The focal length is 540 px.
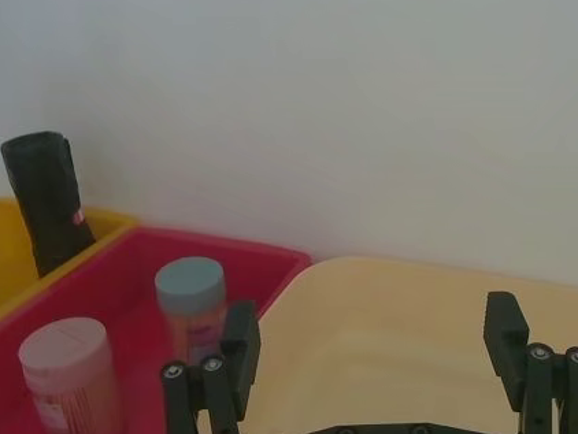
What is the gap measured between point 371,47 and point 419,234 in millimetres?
147

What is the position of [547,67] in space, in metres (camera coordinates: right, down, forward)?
(0.162, -0.094, 0.321)

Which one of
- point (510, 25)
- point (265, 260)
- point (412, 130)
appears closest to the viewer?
point (510, 25)

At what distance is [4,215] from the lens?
0.581 meters

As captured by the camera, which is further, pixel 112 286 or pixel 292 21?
pixel 112 286

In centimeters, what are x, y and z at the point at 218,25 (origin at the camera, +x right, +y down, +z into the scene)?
(-5.3, -14.7, 41.8)

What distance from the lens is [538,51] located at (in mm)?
320

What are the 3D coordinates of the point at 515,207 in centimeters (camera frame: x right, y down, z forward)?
(16.2, -0.7, 36.9)

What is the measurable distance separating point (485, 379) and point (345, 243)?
15.5 cm

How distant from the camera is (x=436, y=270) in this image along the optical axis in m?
0.404

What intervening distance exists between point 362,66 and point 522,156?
0.129m

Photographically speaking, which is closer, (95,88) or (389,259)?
(389,259)

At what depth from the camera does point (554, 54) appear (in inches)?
12.46

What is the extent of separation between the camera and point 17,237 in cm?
58.7

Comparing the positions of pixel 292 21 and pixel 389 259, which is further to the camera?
pixel 389 259

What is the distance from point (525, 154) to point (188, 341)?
0.276m

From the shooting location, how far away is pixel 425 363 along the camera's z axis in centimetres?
42.4

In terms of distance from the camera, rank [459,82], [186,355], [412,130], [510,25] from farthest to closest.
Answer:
[186,355] → [412,130] → [459,82] → [510,25]

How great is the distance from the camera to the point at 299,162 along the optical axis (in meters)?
0.439

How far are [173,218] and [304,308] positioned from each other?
0.584 feet

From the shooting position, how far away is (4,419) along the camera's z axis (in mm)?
397

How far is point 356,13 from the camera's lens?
1.197 ft

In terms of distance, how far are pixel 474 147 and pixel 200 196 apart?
0.252 meters
